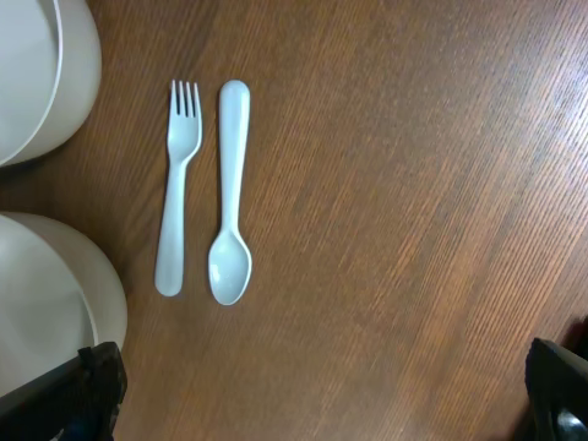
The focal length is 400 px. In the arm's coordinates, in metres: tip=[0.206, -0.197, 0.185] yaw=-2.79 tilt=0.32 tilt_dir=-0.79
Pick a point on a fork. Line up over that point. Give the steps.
Fork: at (184, 139)
Going straight down, the gripper lands at: (353, 229)
Gap right in the picture ≈ -0.123 m
Gap up in the picture ≈ 0.064 m
Picture right, in the arm's axes = (cos(yaw), sin(yaw)) = (cos(-2.79), sin(-2.79)) = (-0.939, -0.344)
Picture up, in the arm's axes = (-sin(yaw), cos(yaw)) = (0.344, -0.939)
Move = gap right · picture right + gap up · picture up = -0.123 · (-0.939, -0.344) + 0.064 · (0.344, -0.939) = (0.138, -0.018) m
Goal = tip + move = (0.206, -0.197) + (0.138, -0.018) = (0.344, -0.215) m
Distance to move = √(0.138² + (-0.018)²) = 0.139 m
Lined up before the move (within 0.02 m)? 0.139 ≥ 0.02, so no
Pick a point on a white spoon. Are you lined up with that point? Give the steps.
White spoon: at (229, 255)
Going straight down, the gripper lands at: (353, 229)
Gap right in the picture ≈ -0.091 m
Gap up in the picture ≈ -0.021 m
Picture right, in the arm's axes = (cos(yaw), sin(yaw)) = (cos(-2.79), sin(-2.79)) = (-0.939, -0.344)
Picture up, in the arm's axes = (-sin(yaw), cos(yaw)) = (0.344, -0.939)
Move = gap right · picture right + gap up · picture up = -0.091 · (-0.939, -0.344) + (-0.021) · (0.344, -0.939) = (0.078, 0.051) m
Goal = tip + move = (0.206, -0.197) + (0.078, 0.051) = (0.284, -0.146) m
Distance to move = √(0.078² + 0.051²) = 0.093 m
Lined up (within 0.02 m)? 0.093 ≥ 0.02, so no
